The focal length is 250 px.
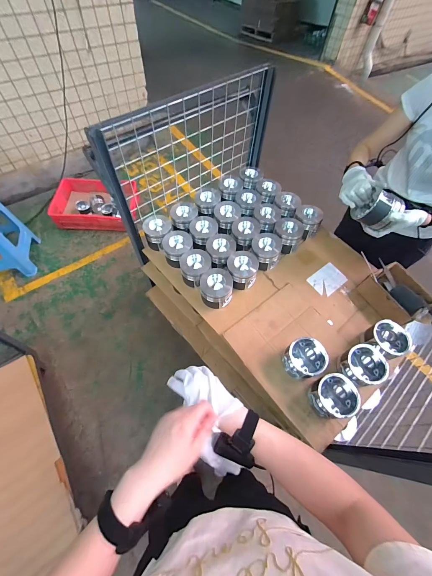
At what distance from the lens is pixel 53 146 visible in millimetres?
2126

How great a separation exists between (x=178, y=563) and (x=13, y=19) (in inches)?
103.22

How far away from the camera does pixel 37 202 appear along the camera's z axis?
6.868 feet

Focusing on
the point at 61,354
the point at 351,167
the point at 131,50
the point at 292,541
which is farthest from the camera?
the point at 131,50

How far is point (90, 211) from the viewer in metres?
1.967

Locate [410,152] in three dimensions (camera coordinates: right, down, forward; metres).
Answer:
(0.634, -0.442, 0.809)

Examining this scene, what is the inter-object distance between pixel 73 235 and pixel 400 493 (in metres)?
2.590

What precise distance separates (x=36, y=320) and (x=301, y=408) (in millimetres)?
1647

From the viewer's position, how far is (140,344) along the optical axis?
5.040ft

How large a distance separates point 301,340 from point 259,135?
0.853 m

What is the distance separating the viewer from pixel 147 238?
0.996 metres

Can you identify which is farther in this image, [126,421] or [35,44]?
[35,44]

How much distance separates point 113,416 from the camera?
1327mm

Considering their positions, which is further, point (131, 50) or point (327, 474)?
point (131, 50)

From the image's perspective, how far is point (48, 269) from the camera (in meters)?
1.807

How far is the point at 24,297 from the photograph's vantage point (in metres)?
1.672

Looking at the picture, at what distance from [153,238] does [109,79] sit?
1.927 meters

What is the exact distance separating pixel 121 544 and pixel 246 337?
621mm

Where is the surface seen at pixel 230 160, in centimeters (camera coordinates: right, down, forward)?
(6.2, -54.6, 106.6)

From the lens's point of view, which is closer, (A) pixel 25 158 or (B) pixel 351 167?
(B) pixel 351 167

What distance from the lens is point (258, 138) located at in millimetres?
1056

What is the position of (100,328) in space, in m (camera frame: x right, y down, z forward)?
(-0.740, 0.261, 1.591)

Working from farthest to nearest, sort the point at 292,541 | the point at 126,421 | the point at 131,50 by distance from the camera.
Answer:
the point at 131,50 → the point at 126,421 → the point at 292,541
